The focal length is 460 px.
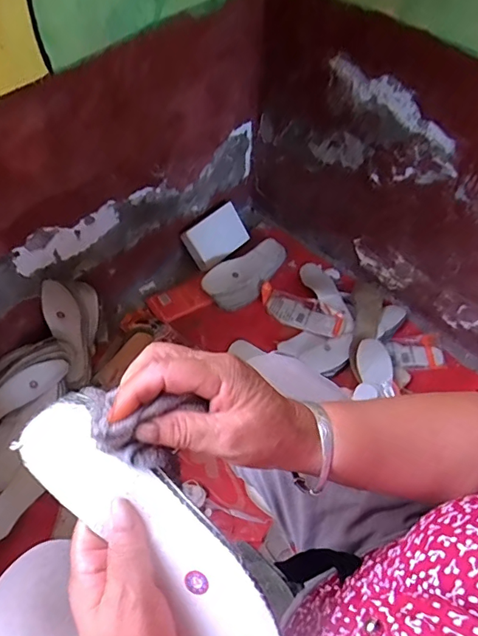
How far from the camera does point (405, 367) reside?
3.349ft

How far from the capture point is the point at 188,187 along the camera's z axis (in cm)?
109.2

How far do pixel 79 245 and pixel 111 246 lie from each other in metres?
0.084

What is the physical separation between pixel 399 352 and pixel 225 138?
615 millimetres

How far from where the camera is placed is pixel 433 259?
3.246 feet

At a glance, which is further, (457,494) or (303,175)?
(303,175)

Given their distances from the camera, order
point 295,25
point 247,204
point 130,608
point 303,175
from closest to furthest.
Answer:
point 130,608 → point 295,25 → point 303,175 → point 247,204

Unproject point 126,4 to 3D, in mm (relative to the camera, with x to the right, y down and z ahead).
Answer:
(-170, -462, 767)

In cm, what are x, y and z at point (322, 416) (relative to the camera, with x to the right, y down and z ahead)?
(5.5, 6.7, 30.3)

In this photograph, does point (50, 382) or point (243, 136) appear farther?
point (243, 136)

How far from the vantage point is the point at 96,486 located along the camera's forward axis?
270 millimetres

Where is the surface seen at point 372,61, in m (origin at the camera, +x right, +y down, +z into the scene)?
(0.245, -0.464, 0.930)

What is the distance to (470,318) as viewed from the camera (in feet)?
3.268

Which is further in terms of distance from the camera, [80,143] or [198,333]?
[198,333]

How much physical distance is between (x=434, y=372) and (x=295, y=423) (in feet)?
2.693

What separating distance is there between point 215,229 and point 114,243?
27.2 cm

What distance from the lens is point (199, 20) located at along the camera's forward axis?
0.892 meters

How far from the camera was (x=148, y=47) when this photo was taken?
2.771ft

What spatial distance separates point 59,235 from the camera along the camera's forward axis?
2.866ft

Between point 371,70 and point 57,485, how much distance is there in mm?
960

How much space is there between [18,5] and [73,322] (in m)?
0.505

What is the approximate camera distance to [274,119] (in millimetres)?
1134

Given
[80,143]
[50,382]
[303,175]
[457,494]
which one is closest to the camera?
[457,494]
